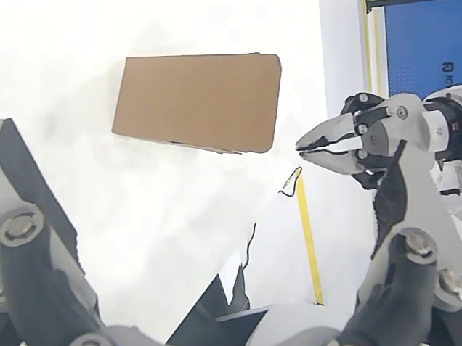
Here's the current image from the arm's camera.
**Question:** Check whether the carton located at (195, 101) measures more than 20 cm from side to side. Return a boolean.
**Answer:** false

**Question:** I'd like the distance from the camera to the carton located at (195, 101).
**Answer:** 29.9 cm

